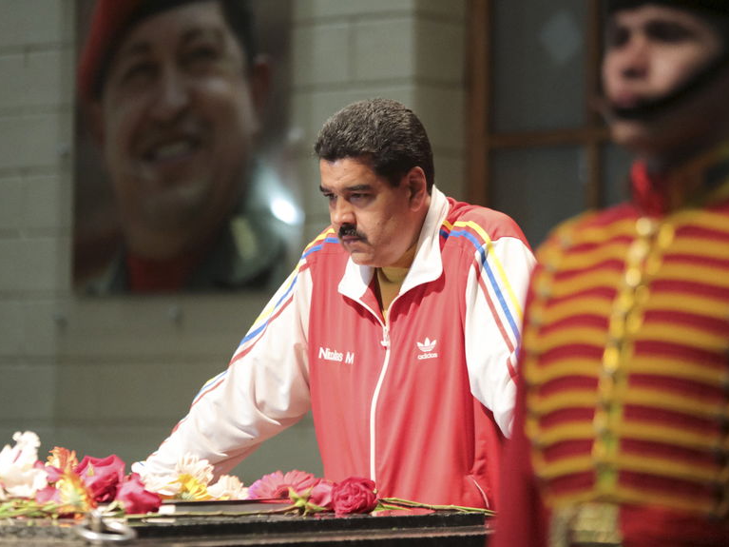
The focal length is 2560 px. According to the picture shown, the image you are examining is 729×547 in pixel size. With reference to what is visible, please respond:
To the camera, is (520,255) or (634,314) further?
(520,255)

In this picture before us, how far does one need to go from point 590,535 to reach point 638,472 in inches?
3.5

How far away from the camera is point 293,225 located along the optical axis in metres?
9.95

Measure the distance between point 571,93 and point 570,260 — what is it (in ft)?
22.8

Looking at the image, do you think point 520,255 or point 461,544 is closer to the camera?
point 461,544

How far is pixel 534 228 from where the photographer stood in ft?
31.5

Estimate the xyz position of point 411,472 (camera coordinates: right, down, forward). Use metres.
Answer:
(0.09, 0.38, 4.96)

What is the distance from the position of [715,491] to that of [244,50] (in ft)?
25.7

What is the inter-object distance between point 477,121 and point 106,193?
174 cm

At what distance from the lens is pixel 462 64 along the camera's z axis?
9.84 m

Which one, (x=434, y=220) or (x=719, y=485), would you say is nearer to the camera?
(x=719, y=485)

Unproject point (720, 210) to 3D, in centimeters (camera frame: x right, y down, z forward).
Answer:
(34, -6, 244)

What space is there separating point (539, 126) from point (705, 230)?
7249 millimetres

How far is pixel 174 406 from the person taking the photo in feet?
33.8

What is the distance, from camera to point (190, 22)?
1017cm

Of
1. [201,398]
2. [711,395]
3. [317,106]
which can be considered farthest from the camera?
[317,106]

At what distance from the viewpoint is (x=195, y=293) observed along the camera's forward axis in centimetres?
1035

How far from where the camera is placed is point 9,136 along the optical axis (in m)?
11.1

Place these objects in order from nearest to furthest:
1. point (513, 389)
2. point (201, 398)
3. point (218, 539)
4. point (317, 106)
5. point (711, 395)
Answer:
point (711, 395)
point (218, 539)
point (513, 389)
point (201, 398)
point (317, 106)

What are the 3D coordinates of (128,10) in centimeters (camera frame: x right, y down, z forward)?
(-96, -107, 1040)

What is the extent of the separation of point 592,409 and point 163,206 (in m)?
8.04

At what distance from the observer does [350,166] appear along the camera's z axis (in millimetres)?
5055

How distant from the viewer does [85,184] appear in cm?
1067
